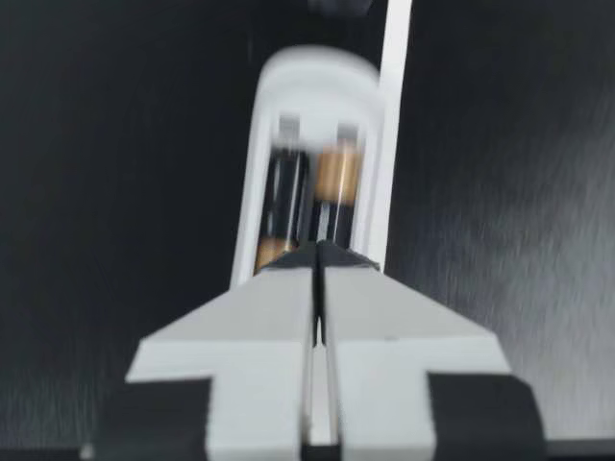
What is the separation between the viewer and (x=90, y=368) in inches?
8.35

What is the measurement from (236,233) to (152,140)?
0.047m

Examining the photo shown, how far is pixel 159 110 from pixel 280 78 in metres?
0.050

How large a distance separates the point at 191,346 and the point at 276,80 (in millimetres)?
157

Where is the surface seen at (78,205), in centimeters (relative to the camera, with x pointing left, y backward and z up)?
(8.9, -22.1, 0.8)

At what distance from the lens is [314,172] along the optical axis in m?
0.211

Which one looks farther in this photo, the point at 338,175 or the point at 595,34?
the point at 595,34

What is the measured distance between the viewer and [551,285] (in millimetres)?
225

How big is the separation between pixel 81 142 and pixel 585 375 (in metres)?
0.202

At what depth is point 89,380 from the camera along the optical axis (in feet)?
0.694

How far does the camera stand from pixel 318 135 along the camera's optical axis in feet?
0.674

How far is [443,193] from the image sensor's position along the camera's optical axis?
0.749 ft

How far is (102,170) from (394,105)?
111 millimetres

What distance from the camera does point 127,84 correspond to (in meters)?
0.228

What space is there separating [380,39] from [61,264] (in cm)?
14.4

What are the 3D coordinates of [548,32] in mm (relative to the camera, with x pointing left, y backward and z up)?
(-87, -240, 77)

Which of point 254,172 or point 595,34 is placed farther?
point 595,34

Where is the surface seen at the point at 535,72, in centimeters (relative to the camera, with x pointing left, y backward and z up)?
(-8.1, -23.7, 6.0)

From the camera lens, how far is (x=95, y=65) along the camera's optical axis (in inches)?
8.99

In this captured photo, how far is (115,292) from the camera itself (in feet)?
0.711

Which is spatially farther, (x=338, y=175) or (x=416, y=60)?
(x=416, y=60)
